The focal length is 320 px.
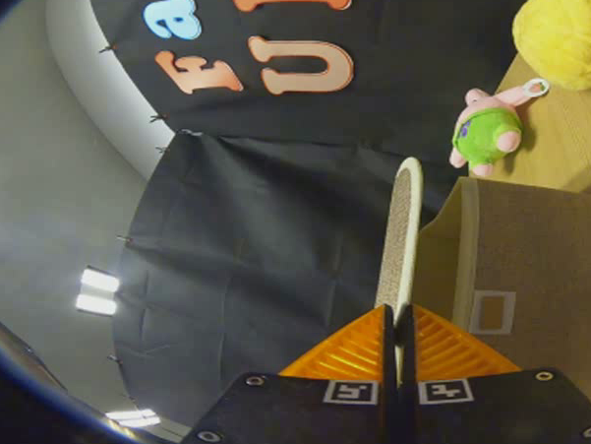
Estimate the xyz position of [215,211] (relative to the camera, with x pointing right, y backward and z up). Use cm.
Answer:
(-30.5, -119.6, 4.1)

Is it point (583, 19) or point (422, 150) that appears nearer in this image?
point (583, 19)

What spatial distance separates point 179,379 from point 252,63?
4.085 ft

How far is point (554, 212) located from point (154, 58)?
1127 millimetres

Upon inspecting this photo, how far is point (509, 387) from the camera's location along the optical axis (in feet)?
0.20

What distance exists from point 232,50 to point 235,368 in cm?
114.6

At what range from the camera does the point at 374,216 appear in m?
1.15

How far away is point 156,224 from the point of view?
1201 millimetres

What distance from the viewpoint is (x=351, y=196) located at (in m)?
1.18

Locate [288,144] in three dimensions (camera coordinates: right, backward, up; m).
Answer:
(-0.037, -1.205, 0.335)

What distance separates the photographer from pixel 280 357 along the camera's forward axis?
1025 millimetres

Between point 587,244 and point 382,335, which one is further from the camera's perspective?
point 587,244

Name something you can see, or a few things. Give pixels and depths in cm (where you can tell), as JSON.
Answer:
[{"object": "yellow fuzzy ball", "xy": [573, 35], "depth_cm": 15.1}, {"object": "lid", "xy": [398, 237]}, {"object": "storage box", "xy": [538, 272], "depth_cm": 15.8}]

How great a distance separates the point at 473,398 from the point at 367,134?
1088 millimetres

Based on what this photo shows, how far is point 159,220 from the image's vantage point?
1205 mm

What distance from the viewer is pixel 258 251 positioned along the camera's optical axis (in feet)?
3.74

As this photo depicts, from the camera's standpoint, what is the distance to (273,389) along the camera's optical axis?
0.256ft

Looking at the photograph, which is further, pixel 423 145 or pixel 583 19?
pixel 423 145
